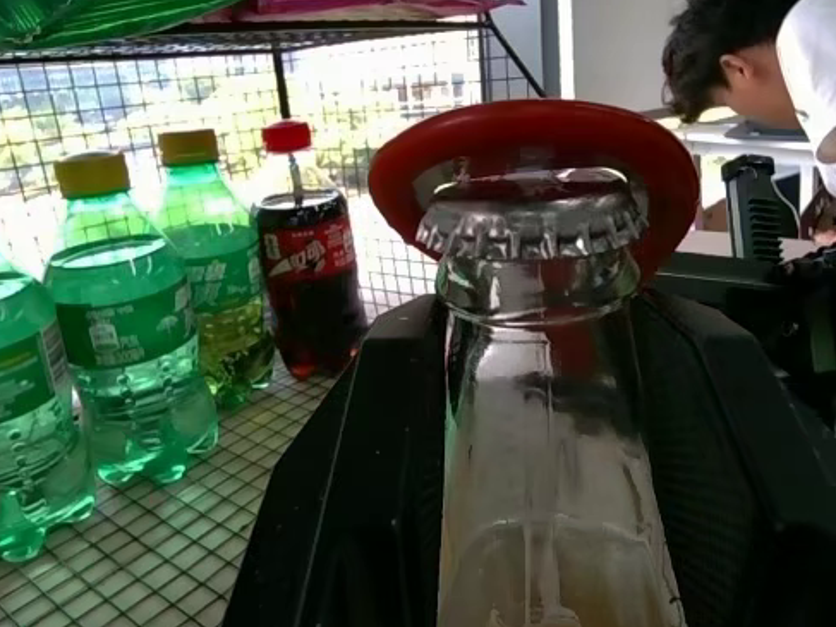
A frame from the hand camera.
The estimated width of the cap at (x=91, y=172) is 2.0 centimetres.
